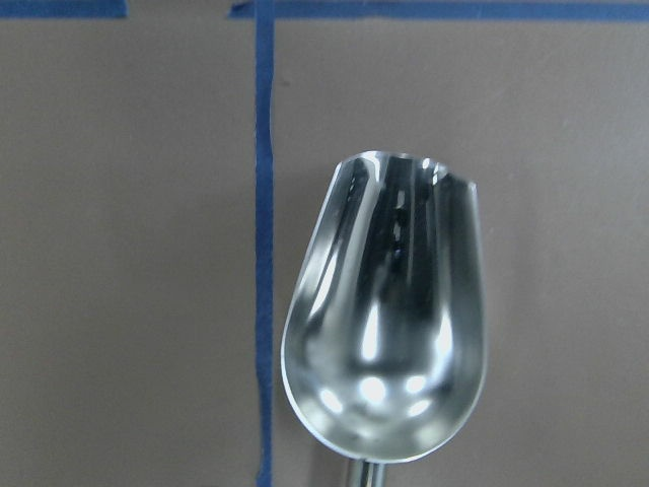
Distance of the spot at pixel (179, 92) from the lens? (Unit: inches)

9.7 inches.

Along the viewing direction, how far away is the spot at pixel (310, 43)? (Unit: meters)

0.245 meters.

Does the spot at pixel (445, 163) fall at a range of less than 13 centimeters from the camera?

Nope.

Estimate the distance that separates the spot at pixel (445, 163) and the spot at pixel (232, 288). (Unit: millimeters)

134 millimeters.

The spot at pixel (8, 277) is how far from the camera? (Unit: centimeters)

25.3 centimeters.

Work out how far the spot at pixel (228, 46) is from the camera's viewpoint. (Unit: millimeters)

244 millimeters.

